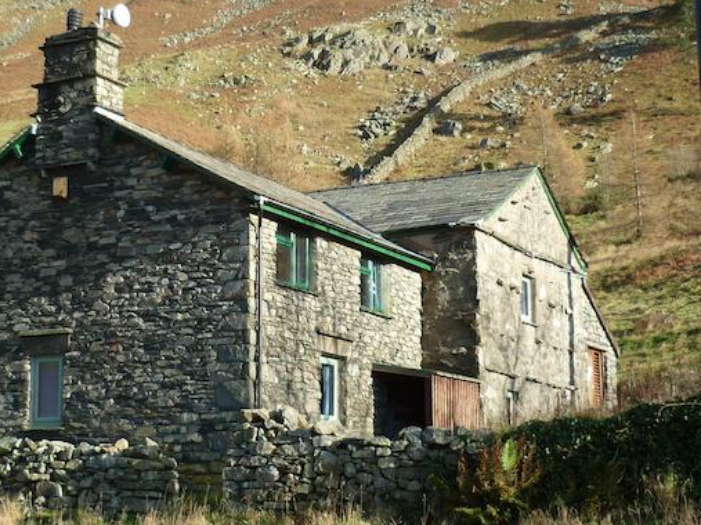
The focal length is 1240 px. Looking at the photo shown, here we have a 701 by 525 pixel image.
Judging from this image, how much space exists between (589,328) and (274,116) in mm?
42023

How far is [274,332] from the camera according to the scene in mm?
21948

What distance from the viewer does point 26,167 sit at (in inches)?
928

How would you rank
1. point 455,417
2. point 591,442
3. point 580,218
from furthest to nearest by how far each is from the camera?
point 580,218 → point 455,417 → point 591,442

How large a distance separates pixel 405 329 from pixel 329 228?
4.48 m

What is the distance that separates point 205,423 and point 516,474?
7546 millimetres

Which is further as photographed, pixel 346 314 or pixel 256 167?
pixel 256 167

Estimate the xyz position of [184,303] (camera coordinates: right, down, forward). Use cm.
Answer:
(-292, 72, 2176)

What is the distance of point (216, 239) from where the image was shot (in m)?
21.8

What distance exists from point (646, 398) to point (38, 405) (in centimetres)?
1078

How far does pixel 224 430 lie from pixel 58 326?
3987 mm

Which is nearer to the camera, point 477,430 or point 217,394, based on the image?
point 477,430

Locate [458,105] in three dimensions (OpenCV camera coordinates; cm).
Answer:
(674, -983, 7769)

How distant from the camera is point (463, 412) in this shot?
85.6ft

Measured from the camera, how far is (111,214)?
22612 millimetres

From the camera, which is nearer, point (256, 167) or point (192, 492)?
point (192, 492)

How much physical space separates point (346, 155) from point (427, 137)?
4927mm

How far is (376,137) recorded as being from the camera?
243 feet

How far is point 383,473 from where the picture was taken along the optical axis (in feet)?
53.5

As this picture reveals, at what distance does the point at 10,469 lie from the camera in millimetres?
18415

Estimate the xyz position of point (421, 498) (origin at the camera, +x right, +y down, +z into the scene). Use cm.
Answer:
(89, 298, 1590)

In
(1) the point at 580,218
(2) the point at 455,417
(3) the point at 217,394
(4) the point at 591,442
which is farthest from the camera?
(1) the point at 580,218

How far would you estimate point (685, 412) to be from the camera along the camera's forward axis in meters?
14.8
